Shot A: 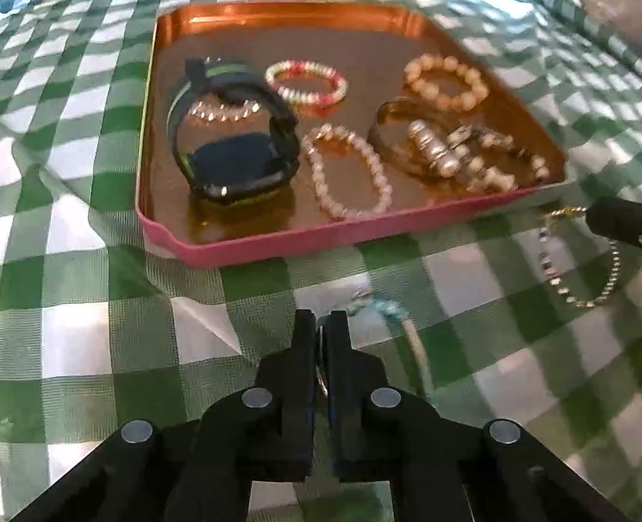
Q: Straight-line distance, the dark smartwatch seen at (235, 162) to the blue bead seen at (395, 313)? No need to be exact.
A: The distance separating the dark smartwatch seen at (235, 162) and the blue bead seen at (395, 313) is roughly 4 inches.
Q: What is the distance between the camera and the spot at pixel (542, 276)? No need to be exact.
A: The depth of the spot at pixel (542, 276) is 7 inches.
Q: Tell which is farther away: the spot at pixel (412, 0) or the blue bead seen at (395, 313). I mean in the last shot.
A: Of the spot at pixel (412, 0) and the blue bead seen at (395, 313), the camera is farther from the spot at pixel (412, 0).
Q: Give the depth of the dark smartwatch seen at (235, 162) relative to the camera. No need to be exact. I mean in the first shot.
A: The camera is separated from the dark smartwatch seen at (235, 162) by 7 inches.
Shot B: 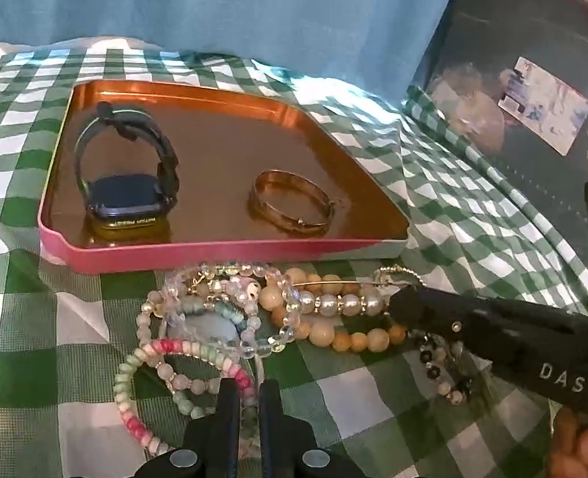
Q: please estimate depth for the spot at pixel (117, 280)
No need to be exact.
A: The distance between the camera and the spot at pixel (117, 280) comes out to 6 inches.
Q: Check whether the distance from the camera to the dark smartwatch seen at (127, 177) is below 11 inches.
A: yes
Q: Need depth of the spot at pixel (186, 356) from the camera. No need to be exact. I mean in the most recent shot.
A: The distance between the lens and the spot at pixel (186, 356) is 5 inches.
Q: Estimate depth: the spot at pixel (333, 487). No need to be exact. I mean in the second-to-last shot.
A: The camera is separated from the spot at pixel (333, 487) by 5 inches.
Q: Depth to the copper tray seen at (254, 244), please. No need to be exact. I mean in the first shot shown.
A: The copper tray seen at (254, 244) has a depth from the camera of 6 inches.
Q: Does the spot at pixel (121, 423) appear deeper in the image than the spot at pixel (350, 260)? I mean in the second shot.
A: no
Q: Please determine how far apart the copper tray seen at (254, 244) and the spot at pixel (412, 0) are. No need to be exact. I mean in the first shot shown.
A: Measured point to point, the copper tray seen at (254, 244) and the spot at pixel (412, 0) are 15 inches apart.
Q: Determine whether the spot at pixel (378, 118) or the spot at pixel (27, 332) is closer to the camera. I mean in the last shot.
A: Between the spot at pixel (378, 118) and the spot at pixel (27, 332), the one that comes first in depth is the spot at pixel (27, 332).
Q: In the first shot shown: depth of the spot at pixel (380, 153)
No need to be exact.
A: The spot at pixel (380, 153) sits 8 inches from the camera.
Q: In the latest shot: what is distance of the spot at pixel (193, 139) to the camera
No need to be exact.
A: The camera sees the spot at pixel (193, 139) at a depth of 11 inches.
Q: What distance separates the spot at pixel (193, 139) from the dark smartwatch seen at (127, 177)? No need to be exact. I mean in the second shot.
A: The straight-line distance between the spot at pixel (193, 139) and the dark smartwatch seen at (127, 177) is 4 inches.
